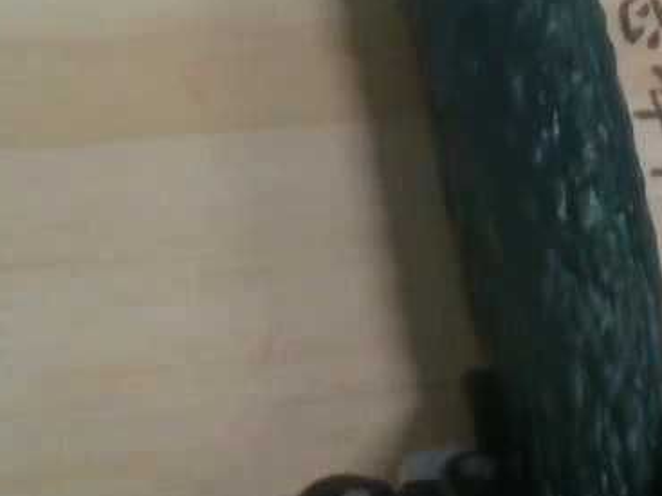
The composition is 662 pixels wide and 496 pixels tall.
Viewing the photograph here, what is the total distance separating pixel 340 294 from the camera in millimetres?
206

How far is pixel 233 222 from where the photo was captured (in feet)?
0.682

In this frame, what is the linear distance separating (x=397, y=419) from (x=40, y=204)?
7.7cm

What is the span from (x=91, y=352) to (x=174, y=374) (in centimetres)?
1.5

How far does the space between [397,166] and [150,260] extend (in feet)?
0.168

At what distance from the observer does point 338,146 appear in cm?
21.5

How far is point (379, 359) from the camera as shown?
0.203 meters

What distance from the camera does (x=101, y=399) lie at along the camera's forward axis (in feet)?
0.643

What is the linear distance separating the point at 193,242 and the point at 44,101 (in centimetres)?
3.9

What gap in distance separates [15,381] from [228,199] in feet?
0.165

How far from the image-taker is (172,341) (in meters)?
0.200

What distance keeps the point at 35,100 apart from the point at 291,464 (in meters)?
0.084

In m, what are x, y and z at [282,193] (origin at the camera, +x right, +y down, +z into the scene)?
(-0.009, -0.010, 0.211)

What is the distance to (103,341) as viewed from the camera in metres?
0.199

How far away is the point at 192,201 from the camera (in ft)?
0.683

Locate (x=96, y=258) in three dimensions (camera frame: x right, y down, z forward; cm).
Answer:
(-4.3, 0.2, 20.3)

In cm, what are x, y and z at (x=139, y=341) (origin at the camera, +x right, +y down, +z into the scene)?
(-3.4, 1.7, 20.0)

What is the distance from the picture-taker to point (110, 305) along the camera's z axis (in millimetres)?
201
